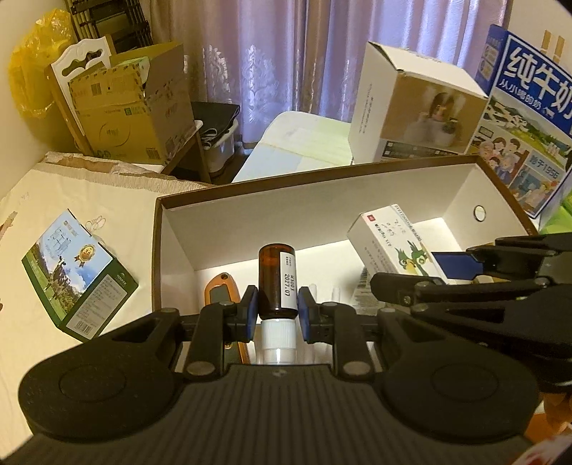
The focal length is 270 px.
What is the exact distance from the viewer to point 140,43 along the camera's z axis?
3.730 feet

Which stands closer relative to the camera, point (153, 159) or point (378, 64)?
point (378, 64)

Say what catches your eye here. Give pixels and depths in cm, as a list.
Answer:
- amber medicine bottle (277, 283): 14.7 cm
- open box (340, 186): 22.4 cm

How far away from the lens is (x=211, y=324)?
86mm

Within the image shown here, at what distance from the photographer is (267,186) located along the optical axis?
205 millimetres

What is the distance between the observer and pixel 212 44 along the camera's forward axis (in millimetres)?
1145

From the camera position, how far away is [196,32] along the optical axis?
1092mm

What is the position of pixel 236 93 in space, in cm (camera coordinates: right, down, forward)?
(-24.2, -76.0, 137.5)

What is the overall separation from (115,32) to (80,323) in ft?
4.737

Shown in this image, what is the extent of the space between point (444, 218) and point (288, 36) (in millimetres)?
1157

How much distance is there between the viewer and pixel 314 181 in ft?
0.698

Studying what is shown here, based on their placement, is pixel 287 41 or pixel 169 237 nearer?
pixel 169 237

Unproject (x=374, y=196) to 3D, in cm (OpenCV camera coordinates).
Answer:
(9.3, -3.0, 24.9)

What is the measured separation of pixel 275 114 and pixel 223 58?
435mm

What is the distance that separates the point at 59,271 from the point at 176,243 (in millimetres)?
451

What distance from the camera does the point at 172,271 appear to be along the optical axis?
0.190 meters

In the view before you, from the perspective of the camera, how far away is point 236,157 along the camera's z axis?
148.8 centimetres

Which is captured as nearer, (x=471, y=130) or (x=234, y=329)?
(x=234, y=329)
